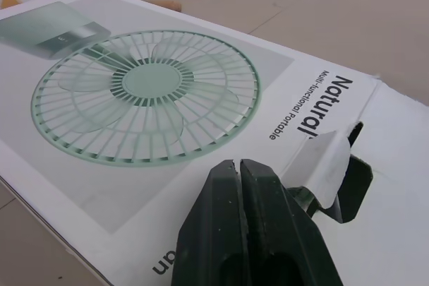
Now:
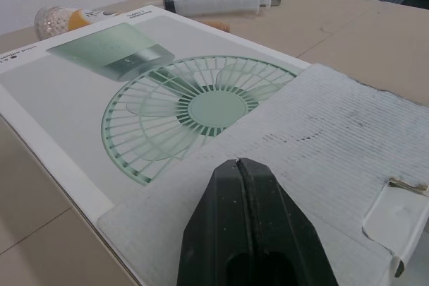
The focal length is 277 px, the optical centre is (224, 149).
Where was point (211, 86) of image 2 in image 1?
[146, 59]
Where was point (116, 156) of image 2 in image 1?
[46, 131]
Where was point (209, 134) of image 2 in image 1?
[142, 105]
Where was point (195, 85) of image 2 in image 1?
[130, 59]
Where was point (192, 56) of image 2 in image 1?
[129, 31]
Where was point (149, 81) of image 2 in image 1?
[83, 58]
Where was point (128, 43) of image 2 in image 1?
[62, 21]
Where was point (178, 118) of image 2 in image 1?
[111, 91]
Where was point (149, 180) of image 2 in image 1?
[80, 151]
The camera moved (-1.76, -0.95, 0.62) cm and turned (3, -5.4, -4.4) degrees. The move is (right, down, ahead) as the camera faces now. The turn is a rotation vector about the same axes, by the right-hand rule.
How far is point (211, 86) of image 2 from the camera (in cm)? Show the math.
Match in image 1: (146, 59)
Lens distortion: small
With the camera's turn undone = (146, 59) rotated by (-3, 5.4, 4.4) degrees = (181, 72)
Shift in x = 181 − 211 = -30 px
Pixels from centre = 181 − 224 = -43 px
Depth = (focal length × move right − pixels from centre × move ahead) / shift = (277 × (-1.76) − (-43) × 0.62) / (-30) = (-487.52 − (-26.66)) / (-30) = -460.86 / (-30) = 15.4 cm
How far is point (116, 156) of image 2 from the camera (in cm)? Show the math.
Match in image 1: (46, 131)
Lens distortion: small
With the camera's turn undone = (46, 131) rotated by (-3, 5.4, 4.4) degrees = (83, 134)
Shift in x = 83 − 116 = -33 px
Pixels from centre = 83 − 224 = -141 px
Depth = (focal length × move right − pixels from centre × move ahead) / shift = (277 × (-1.76) − (-141) × 0.62) / (-33) = (-487.52 − (-87.42)) / (-33) = -400.1 / (-33) = 12.1 cm
